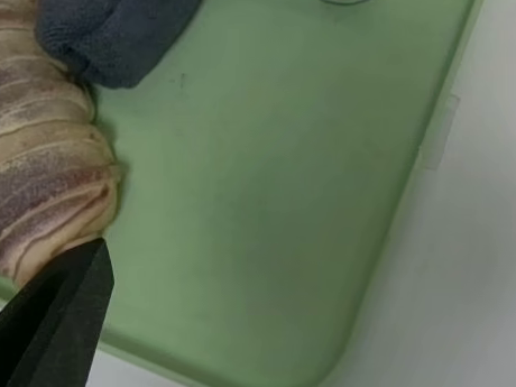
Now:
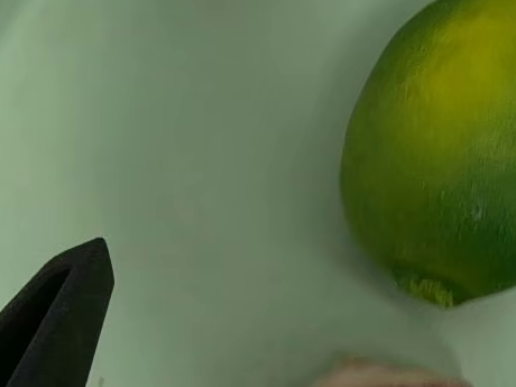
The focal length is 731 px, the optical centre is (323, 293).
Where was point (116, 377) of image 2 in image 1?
out of view
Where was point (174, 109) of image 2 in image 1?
out of view
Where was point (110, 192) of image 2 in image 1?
out of view
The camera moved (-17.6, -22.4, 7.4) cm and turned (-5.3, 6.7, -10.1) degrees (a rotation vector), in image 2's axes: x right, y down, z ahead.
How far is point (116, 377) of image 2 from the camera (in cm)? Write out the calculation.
Same point in image 1: out of view, so can't triangulate
Estimated depth: about 22.3 cm
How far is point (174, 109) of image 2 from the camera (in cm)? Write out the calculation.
Same point in image 1: out of view, so can't triangulate
Estimated depth: about 22.7 cm
